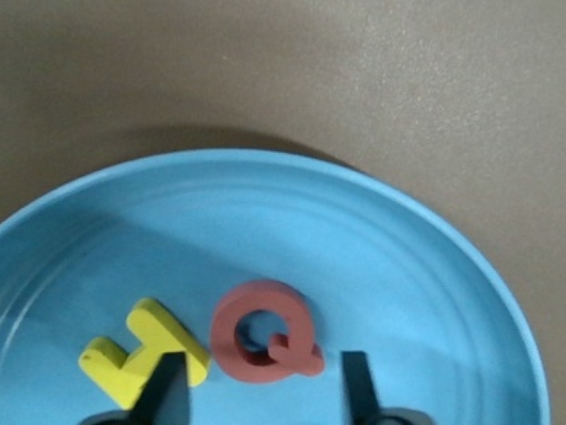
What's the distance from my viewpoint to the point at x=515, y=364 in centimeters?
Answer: 17.4 cm
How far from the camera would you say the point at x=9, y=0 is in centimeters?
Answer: 15.5 cm
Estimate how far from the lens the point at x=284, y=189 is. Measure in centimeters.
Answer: 16.5 cm
